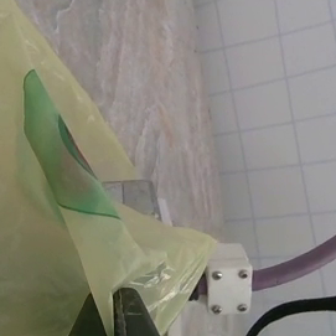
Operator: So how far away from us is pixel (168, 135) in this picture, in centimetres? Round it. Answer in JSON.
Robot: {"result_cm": 61}
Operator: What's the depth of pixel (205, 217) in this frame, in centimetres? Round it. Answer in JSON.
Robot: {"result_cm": 69}
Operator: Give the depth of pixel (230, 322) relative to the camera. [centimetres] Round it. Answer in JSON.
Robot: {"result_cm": 71}
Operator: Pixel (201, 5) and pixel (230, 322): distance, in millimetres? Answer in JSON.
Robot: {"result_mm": 522}
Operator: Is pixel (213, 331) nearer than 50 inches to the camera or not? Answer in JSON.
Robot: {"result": true}
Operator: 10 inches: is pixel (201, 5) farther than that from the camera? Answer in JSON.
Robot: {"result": true}
